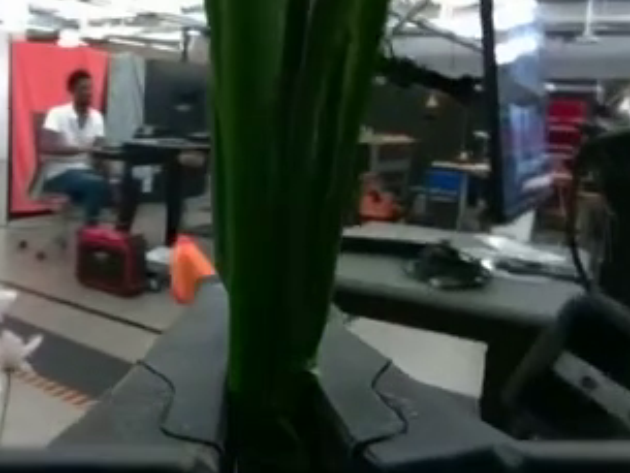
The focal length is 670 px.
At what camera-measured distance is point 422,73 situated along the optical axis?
4.096 feet

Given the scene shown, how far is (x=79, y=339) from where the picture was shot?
130.98 inches

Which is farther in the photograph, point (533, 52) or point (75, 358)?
point (75, 358)

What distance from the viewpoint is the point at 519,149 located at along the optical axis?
116.8cm

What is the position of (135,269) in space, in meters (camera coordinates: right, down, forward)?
(-1.123, 0.208, 4.075)

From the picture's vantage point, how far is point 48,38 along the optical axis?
499.2 centimetres

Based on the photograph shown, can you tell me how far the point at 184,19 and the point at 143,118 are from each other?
124.6 centimetres

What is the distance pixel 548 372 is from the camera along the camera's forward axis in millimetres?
320

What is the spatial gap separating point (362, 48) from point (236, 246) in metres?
0.03

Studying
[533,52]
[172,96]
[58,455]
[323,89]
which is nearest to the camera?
[58,455]

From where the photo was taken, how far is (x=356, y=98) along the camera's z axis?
0.242ft

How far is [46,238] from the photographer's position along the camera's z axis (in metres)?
5.09

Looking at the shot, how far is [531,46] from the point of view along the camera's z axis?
3.842 ft

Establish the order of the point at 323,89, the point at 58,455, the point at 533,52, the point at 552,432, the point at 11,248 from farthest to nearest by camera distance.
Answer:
the point at 11,248 > the point at 533,52 > the point at 552,432 > the point at 323,89 > the point at 58,455

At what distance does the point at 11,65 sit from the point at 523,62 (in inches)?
186.98

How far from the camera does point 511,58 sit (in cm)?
107.3

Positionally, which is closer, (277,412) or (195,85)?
(277,412)

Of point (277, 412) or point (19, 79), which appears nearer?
point (277, 412)

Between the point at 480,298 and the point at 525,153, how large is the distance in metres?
0.31

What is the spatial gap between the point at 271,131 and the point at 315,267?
0.02 meters

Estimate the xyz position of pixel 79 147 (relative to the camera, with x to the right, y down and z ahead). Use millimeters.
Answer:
(-1690, -635, 4576)

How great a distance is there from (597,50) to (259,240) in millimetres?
5192

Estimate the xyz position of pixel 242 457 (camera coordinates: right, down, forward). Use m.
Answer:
(-0.009, 0.026, 0.080)
